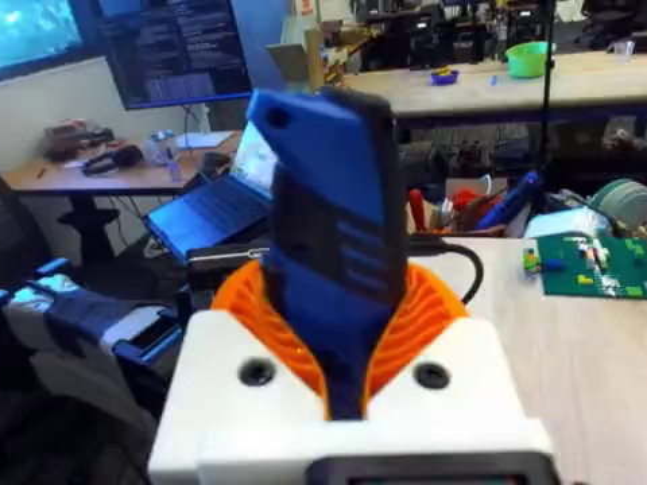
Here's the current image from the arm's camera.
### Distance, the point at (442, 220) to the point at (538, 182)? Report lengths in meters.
Roughly 0.221 m.

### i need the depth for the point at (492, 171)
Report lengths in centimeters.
The point at (492, 171) sits about 257.1 cm away.

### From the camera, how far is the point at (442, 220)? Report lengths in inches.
44.7 in, roughly.

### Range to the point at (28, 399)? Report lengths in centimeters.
About 189.2 cm from the camera.

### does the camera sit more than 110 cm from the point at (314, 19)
Yes.

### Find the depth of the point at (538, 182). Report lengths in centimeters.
Depth: 101.0 cm.

